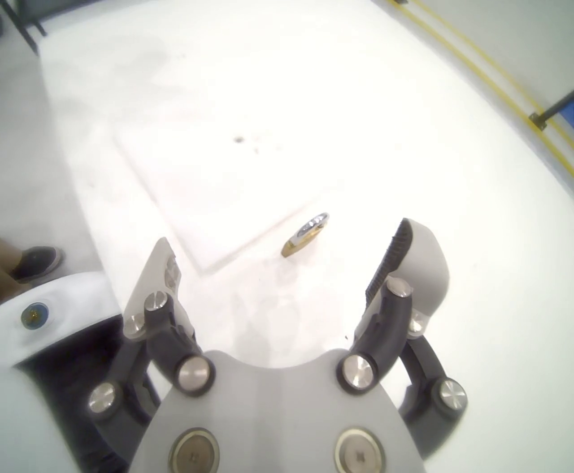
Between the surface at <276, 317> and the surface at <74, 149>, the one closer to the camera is the surface at <276, 317>.
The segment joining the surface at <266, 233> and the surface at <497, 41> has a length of 2238 millimetres.
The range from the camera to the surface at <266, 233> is 220 millimetres.
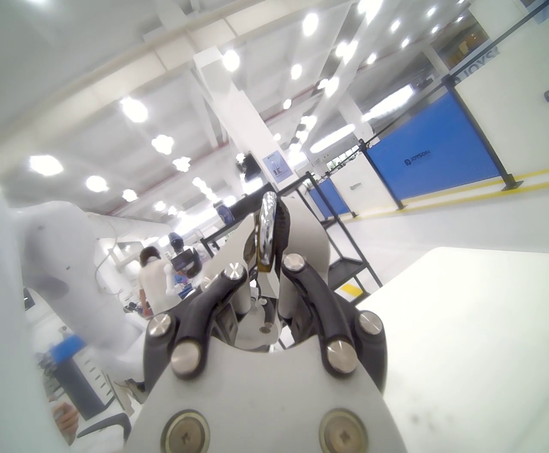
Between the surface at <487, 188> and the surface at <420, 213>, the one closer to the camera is the surface at <487, 188>.
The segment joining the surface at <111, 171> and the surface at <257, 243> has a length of 5847 millimetres.
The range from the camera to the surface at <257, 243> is 108 millimetres.
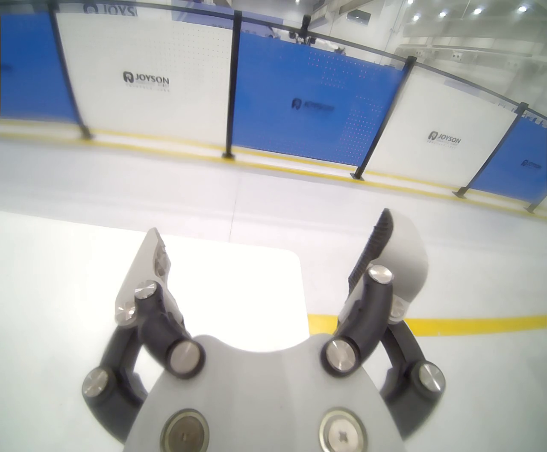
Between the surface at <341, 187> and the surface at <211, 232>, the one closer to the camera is the surface at <211, 232>.
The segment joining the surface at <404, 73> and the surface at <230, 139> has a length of 1658 millimetres.
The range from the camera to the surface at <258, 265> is 452 millimetres.
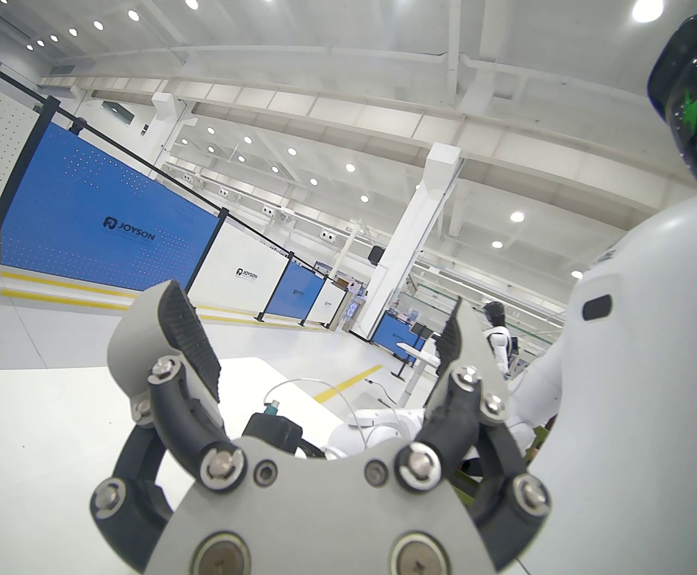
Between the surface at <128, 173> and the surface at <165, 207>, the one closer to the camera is the surface at <128, 173>.
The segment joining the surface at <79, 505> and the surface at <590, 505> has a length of 515 millimetres.
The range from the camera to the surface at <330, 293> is 5410 millimetres.
